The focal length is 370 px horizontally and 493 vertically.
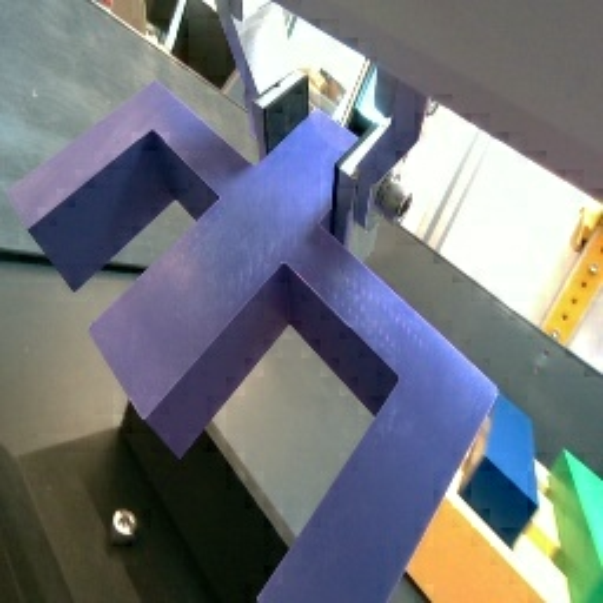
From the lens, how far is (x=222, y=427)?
0.26m

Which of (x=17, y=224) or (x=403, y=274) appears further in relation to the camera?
(x=403, y=274)

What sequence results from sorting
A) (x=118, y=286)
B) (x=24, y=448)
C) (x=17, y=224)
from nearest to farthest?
(x=24, y=448) → (x=17, y=224) → (x=118, y=286)

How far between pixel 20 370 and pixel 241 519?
144 mm

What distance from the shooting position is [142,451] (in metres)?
0.19

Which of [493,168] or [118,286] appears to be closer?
[118,286]

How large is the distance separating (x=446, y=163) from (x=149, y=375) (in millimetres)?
613

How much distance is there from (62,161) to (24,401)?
110 millimetres

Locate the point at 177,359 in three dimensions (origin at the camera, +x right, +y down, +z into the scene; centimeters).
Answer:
(-3.2, 1.2, 9.9)

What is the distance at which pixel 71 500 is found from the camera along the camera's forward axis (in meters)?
0.16

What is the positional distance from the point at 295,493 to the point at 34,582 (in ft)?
0.50

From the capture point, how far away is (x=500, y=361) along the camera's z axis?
48.7 centimetres

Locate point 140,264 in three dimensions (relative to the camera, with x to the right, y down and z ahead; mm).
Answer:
(-148, -26, 349)

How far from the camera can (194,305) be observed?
106 mm

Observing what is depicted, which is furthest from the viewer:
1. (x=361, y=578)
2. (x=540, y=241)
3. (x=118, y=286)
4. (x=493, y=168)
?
(x=493, y=168)

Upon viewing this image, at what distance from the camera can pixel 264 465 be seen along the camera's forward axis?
0.25 meters

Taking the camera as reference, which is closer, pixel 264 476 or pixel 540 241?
pixel 264 476

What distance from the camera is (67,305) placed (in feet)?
0.87

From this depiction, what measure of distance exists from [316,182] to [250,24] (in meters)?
0.04

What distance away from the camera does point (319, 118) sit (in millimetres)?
136

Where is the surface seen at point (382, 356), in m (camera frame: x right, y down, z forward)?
(0.023, 0.011, 0.098)

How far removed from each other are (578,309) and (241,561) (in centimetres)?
53.3

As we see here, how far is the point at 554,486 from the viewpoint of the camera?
13.45 inches
